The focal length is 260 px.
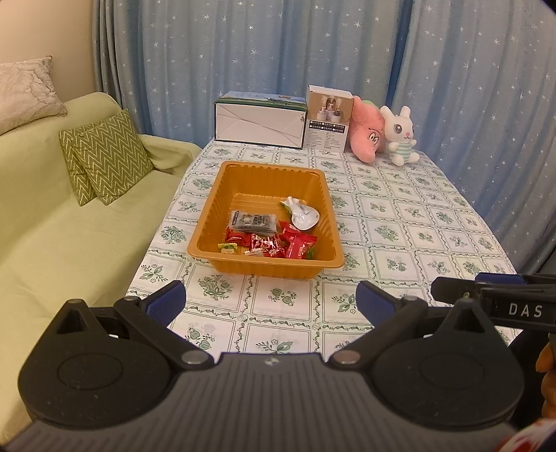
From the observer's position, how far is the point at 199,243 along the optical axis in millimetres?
360

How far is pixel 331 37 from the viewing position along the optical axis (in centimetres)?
80.8

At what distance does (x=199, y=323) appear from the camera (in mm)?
322

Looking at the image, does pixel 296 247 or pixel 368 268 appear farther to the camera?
pixel 368 268

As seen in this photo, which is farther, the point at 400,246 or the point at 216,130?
the point at 216,130

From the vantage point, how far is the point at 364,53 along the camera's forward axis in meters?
0.77

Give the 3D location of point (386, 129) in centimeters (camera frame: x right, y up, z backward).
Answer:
(35.4, 28.1, -71.9)

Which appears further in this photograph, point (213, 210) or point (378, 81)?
point (378, 81)

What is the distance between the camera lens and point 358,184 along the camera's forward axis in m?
0.63

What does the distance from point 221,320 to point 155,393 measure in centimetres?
30.6

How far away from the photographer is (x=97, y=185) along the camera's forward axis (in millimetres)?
998

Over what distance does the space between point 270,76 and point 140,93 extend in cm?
77.6

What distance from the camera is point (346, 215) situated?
53.3 cm

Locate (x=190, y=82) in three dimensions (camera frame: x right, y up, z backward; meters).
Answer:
(-0.399, 0.676, -1.107)

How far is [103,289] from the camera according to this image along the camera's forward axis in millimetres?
716

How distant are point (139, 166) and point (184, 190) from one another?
806mm

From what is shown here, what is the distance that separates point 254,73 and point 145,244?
0.82 meters

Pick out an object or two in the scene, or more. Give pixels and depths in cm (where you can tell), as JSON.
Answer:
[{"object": "orange plastic tray", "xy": [208, 208], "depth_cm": 41.2}, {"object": "white carton", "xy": [259, 121], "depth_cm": 72.9}, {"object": "small yellow-green candy", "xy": [228, 248]}, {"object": "white bunny plush", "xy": [401, 136], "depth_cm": 70.1}, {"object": "dark packet", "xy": [253, 221], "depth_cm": 45.8}, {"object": "white packet", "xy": [301, 214], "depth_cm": 46.7}]
